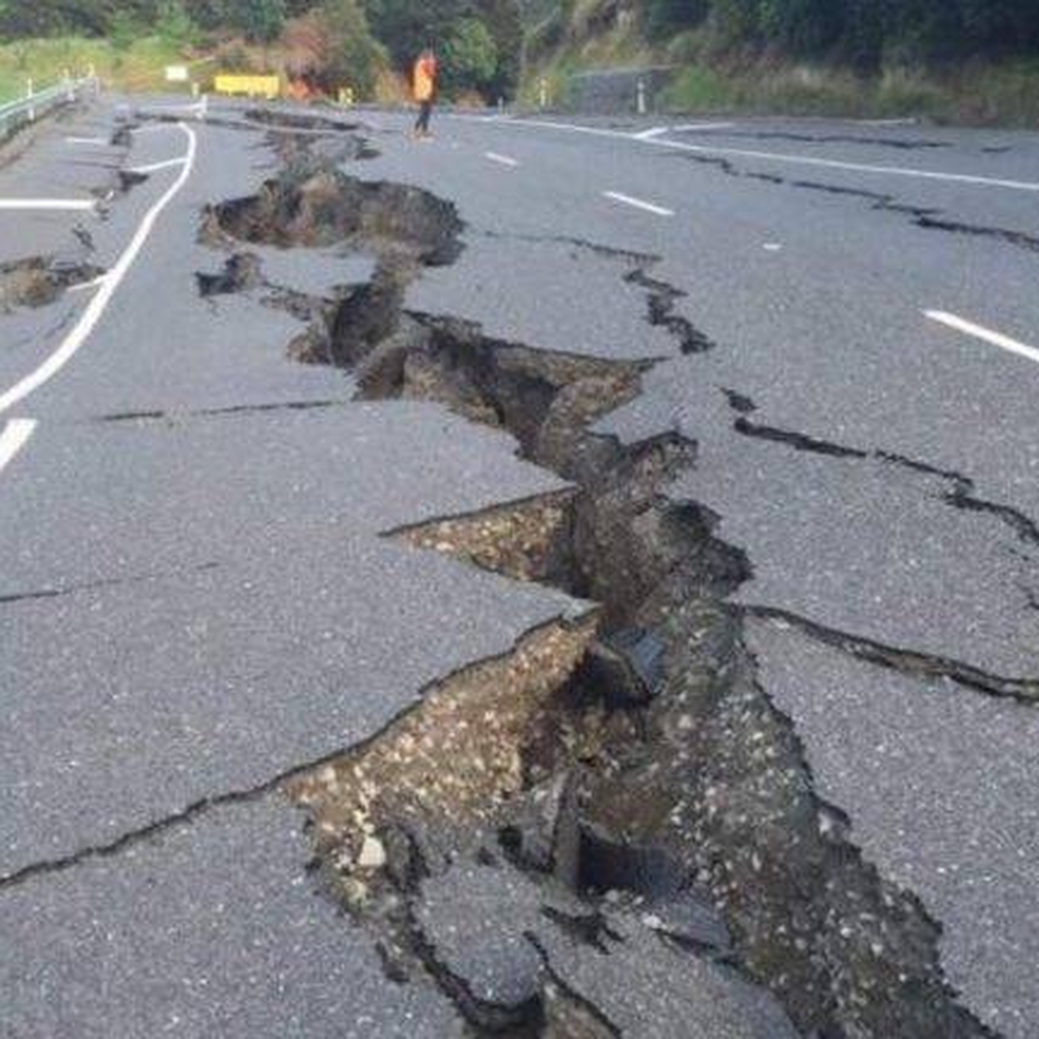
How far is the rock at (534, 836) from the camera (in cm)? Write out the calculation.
Opposite edges: (568, 768), (568, 891)
Actual span ≈ 31.6 cm
Span in pixels = 891 - 768 = 123 px
Focal length ≈ 1430 px
Distance from the camera = focal length · actual span / span in pixels = 1430 · 31.6 / 123 = 367.4 cm
